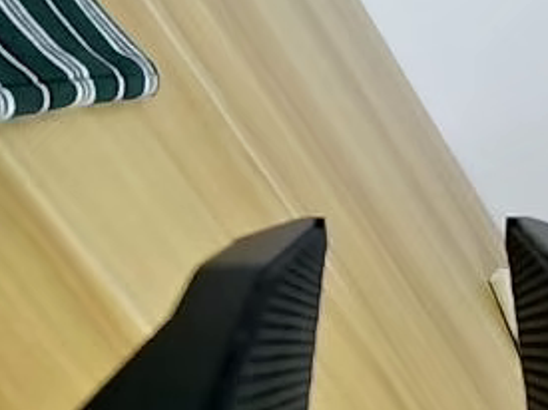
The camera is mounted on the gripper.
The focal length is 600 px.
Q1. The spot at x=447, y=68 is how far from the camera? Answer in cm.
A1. 61.4

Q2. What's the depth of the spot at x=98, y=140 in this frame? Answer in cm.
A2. 21.5

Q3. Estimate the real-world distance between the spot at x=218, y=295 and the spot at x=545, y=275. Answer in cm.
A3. 4.0

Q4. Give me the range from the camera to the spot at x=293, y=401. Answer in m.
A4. 0.079

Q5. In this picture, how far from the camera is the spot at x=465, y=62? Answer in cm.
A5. 60.7

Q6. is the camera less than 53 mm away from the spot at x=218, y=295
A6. nope

